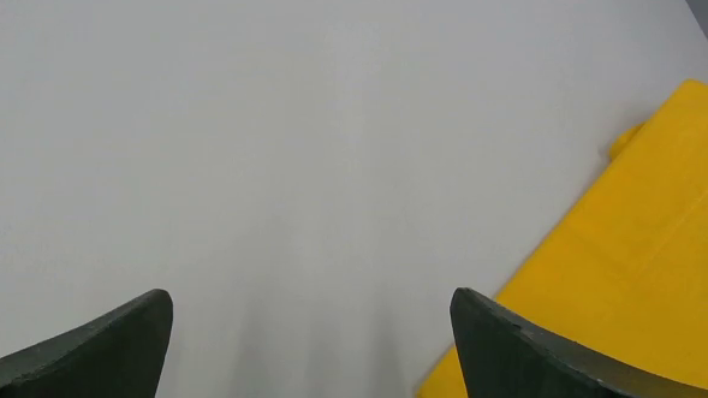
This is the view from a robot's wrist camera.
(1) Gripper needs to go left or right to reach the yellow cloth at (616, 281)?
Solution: For alignment with the yellow cloth, the direction of travel is right.
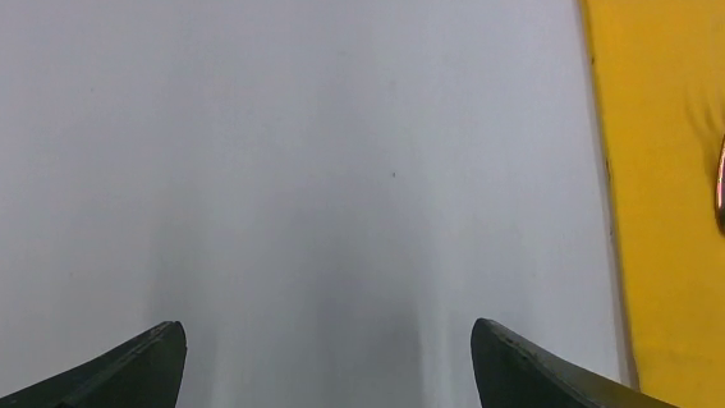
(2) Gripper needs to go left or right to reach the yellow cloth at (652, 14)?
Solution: For alignment with the yellow cloth, the direction of travel is right.
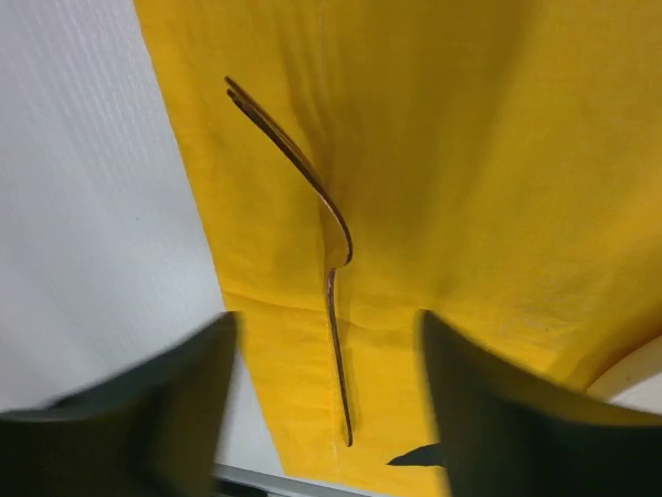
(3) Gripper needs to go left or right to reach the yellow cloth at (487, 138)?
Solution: For alignment with the yellow cloth, the direction of travel is right.
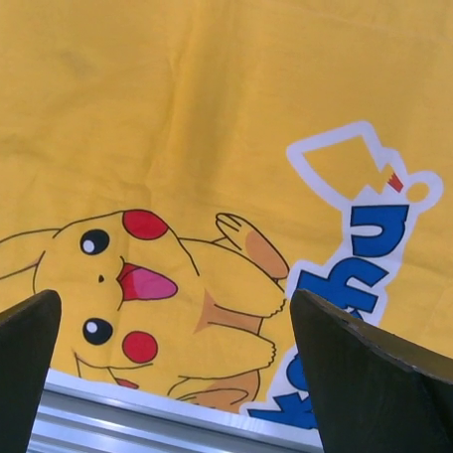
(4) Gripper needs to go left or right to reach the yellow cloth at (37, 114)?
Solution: For alignment with the yellow cloth, the direction of travel is left.
